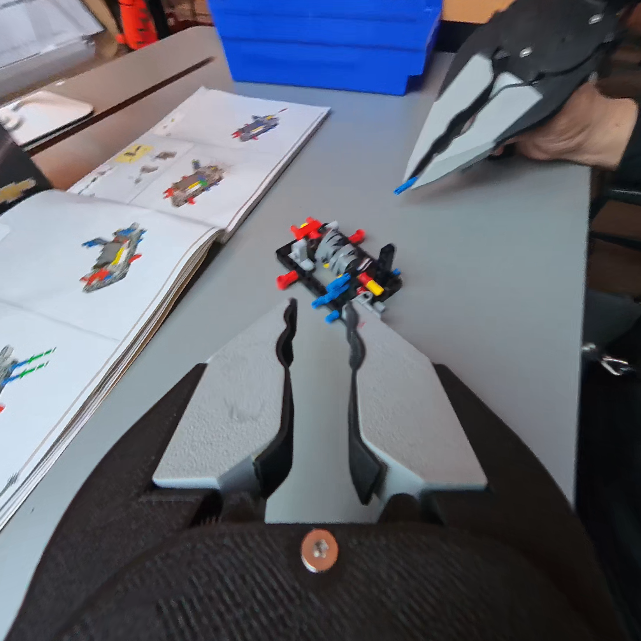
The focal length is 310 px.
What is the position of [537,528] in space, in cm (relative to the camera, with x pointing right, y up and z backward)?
(3.9, -3.7, -5.4)

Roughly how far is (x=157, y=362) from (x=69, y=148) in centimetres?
35.1

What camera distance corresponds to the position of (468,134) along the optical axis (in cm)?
24.8

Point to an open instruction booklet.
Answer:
(131, 249)

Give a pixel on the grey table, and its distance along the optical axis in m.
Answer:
(475, 322), 0.219 m

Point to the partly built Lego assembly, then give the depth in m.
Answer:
[337, 269], 0.228 m

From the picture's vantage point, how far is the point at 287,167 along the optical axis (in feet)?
1.14

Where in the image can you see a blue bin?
(325, 27)

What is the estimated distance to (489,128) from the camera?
0.798 feet

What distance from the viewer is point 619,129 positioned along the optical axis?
0.30 m

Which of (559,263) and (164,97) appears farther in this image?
(164,97)

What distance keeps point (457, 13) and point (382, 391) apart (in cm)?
67.5

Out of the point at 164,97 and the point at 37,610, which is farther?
the point at 164,97

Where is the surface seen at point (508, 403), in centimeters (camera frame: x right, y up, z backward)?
(11.2, -5.0, -18.3)

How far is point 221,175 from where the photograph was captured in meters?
0.33

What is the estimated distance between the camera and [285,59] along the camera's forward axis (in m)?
0.45

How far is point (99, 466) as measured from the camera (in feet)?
0.22

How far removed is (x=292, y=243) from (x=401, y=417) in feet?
0.68

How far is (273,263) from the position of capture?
0.852ft

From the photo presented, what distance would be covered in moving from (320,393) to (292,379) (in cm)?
2.1

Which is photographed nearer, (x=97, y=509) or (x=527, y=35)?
(x=97, y=509)
